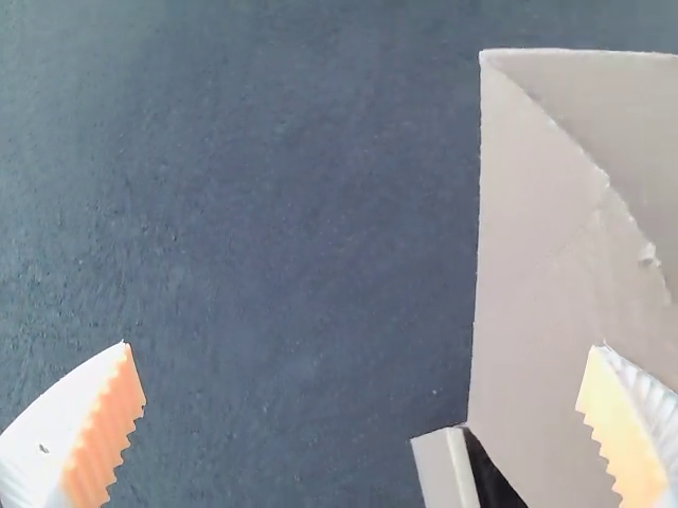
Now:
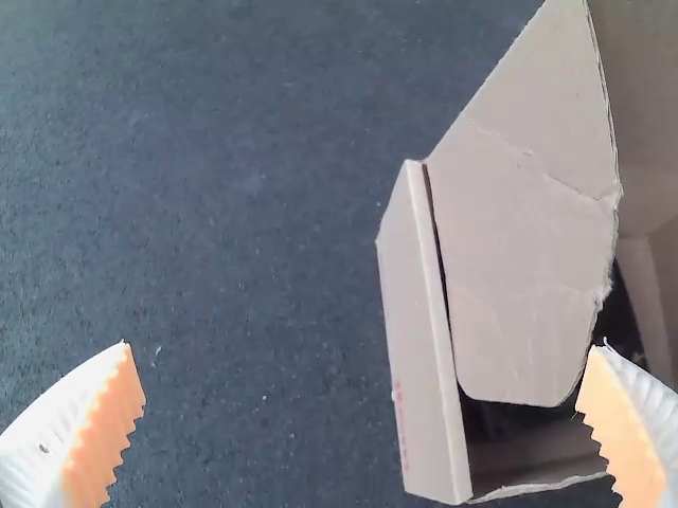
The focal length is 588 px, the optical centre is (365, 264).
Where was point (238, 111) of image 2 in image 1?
[290, 279]
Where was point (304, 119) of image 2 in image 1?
[361, 291]
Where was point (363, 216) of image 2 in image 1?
[421, 404]
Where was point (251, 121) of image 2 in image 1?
[304, 292]
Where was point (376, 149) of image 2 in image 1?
[436, 328]
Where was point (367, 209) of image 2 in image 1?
[425, 396]
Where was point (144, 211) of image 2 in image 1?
[194, 391]
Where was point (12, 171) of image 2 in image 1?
[46, 325]
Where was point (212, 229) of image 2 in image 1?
[267, 416]
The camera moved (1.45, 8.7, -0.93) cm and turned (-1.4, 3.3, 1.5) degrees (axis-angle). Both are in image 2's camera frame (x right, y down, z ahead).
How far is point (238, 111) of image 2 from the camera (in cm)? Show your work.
In image 1: (290, 279)
Lens distortion: too large to triangulate
Depth ~ 31.0 cm
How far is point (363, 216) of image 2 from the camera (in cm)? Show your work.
In image 1: (421, 404)
Lens distortion: small
Corrected for the turn = (421, 404) rotated by (1.4, -3.3, -1.5) degrees = (390, 387)
Parallax in y = 387 - 216 = 171 px
Pixels from centre = 387 - 264 = 123 px
Depth = (focal length * move down - pixels from centre * move ahead) / parallax = (588 * 8.7 - 123 * (-0.93)) / 171 = (5115.6 - (-114.39)) / 171 = 5229.99 / 171 = 30.6 cm
